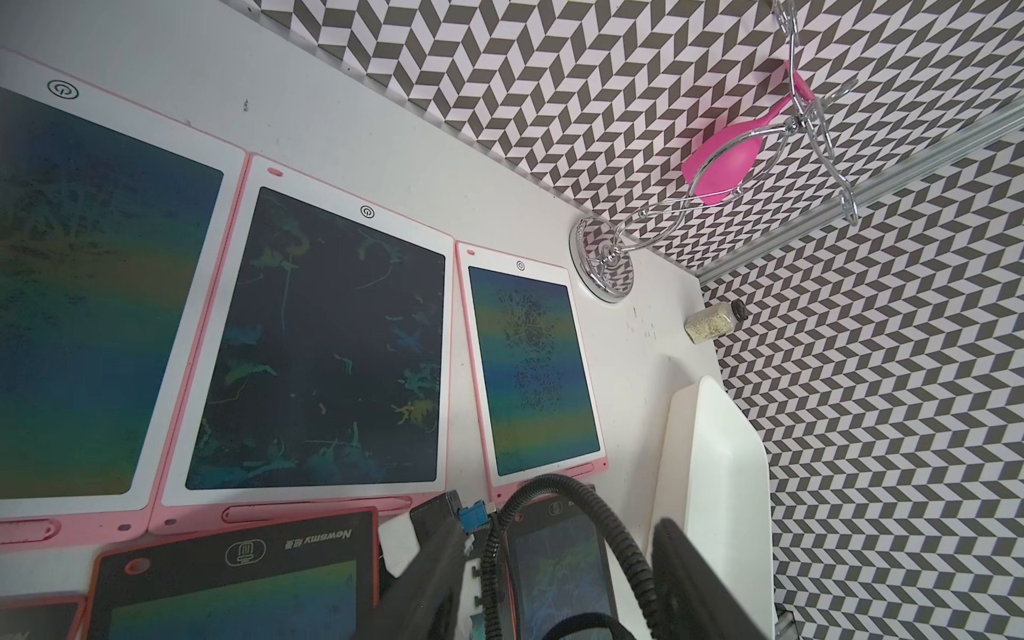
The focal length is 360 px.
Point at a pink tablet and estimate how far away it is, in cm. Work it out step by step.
Location: (314, 416)
Edge pixels: (293, 517), (379, 205)
Size in the image = √((379 - 293)² + (517 - 205)²) = 324 px
Real size ≈ 28.5 cm
Depth = focal length · real size / size in the image = 360 · 28.5 / 324 = 31.7 cm
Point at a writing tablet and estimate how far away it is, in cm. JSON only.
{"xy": [279, 581], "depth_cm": 24.4}
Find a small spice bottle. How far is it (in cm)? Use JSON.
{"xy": [720, 318], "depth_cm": 73.0}
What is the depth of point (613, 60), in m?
0.465
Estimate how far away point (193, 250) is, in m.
0.275
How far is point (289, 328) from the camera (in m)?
0.300
